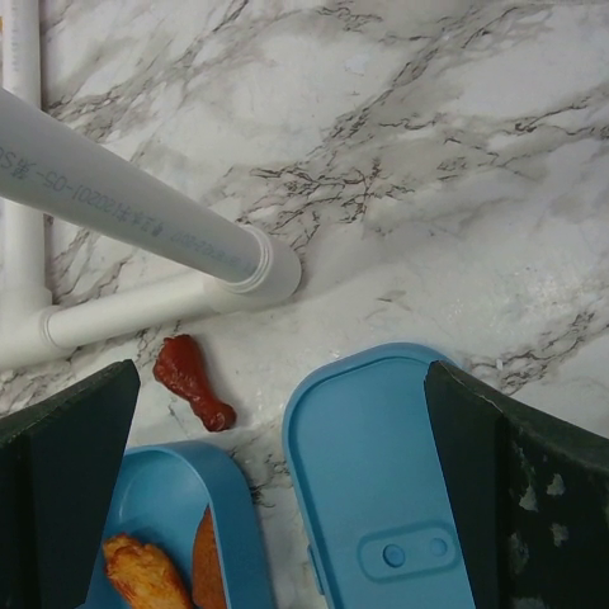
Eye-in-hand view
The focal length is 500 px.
<question>In image coordinates where x increases rightward, what sign, positive or negative, does the horizontal displacement from the blue lid at (396,495) to the red drumstick at (193,382) have?</question>
<answer>negative</answer>
<question>After a quarter turn clockwise of the image, which of the blue lid at (396,495) or the red drumstick at (193,382) lies closer to the right edge?</question>
<answer>the red drumstick</answer>
<question>If a printed copy of the photo were rotated by 180 degrees twice, where would the red drumstick at (193,382) be, left or right?</question>
<answer>left</answer>
